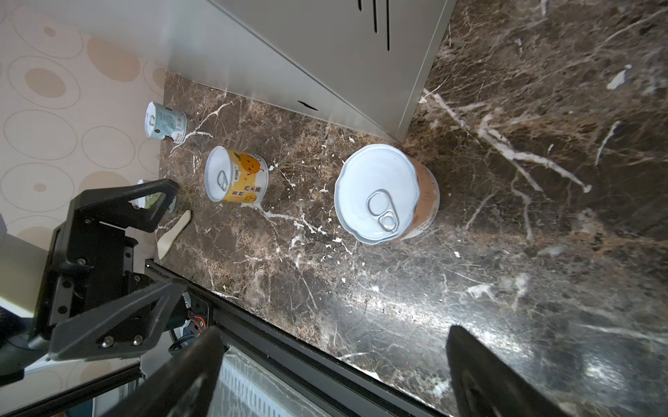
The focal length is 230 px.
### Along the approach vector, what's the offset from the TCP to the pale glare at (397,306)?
Close to 10.4 centimeters.

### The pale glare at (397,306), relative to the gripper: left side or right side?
Going by the photo, right.

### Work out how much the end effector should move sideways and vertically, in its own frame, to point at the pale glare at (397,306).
You'd move 6.5 centimeters to the right and 10.1 centimeters down.

